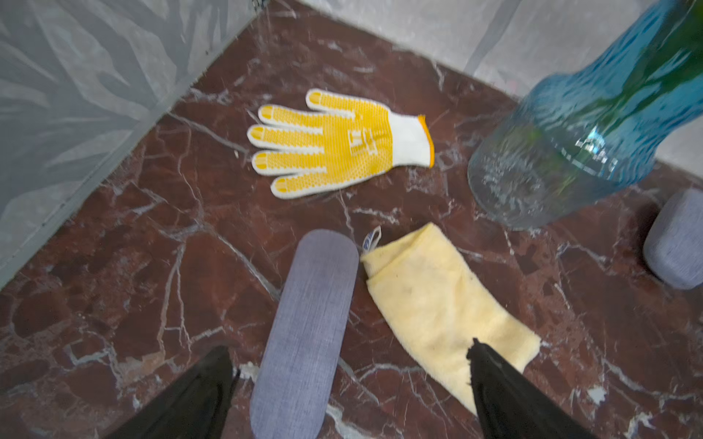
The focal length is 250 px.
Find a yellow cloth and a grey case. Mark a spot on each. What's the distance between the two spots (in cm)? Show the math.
Yellow cloth: at (437, 296), depth ≈ 23.0 cm
Grey case: at (304, 323), depth ≈ 19.8 cm
Difference across the image ≈ 11.9 cm
Depth difference = 23.0 - 19.8 = 3.2 cm
Straight-line distance = sqrt(difference across the image^2 + depth difference^2) = sqrt(11.9^2 + 3.2^2) = 12.3 cm
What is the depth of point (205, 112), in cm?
30.0
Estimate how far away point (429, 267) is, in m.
0.240
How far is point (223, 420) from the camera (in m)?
0.093
